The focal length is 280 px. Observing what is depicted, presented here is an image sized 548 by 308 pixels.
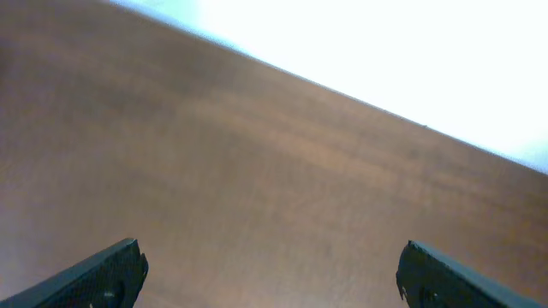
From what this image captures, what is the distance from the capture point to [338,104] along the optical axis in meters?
0.474

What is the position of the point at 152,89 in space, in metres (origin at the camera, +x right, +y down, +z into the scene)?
(-0.182, -0.098, 0.425)

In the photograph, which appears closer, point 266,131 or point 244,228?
point 244,228

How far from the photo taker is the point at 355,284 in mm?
359

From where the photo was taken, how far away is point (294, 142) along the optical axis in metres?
0.430

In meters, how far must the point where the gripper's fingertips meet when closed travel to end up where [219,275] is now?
0.274

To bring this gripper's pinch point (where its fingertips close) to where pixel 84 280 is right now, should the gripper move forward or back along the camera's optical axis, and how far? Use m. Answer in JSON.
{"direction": "back", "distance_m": 0.028}

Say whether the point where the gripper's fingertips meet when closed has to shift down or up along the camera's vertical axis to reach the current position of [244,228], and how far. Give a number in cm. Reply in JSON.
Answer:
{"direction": "down", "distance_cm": 6.3}

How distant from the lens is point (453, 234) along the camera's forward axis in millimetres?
412

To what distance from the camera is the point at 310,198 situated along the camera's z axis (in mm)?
397

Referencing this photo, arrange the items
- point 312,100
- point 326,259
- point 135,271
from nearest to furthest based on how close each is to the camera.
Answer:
1. point 135,271
2. point 326,259
3. point 312,100

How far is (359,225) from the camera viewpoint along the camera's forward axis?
0.393 metres

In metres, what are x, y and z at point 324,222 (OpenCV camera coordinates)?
(0.074, 0.097, 0.386)

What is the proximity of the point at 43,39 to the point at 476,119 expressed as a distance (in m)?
0.686

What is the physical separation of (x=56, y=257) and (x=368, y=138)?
1.488 feet

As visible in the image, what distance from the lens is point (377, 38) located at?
37.1 cm

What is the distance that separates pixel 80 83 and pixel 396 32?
0.450 metres

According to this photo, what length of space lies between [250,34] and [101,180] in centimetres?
30.3

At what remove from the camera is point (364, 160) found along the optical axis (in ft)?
1.438

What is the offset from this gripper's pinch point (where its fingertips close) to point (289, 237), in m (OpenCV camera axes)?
(0.025, 0.078, 0.275)

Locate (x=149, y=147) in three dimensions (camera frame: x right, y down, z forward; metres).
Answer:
(-0.170, -0.008, 0.386)

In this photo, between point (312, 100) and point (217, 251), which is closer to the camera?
point (217, 251)

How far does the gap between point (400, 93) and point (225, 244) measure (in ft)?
1.142

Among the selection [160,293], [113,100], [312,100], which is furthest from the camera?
[312,100]

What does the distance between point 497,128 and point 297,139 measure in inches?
12.48

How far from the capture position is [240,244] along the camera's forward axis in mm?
356

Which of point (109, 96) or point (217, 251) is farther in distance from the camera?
point (109, 96)
